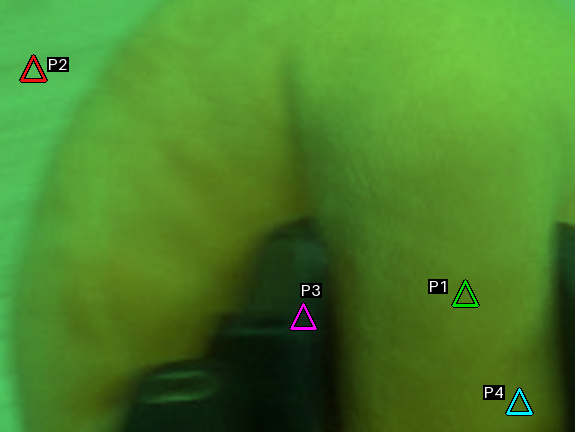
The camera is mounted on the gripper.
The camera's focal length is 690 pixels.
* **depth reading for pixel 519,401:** 3 in
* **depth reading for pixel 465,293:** 3 in
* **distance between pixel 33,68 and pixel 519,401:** 8 in
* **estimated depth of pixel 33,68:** 9 in
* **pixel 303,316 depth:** 3 in
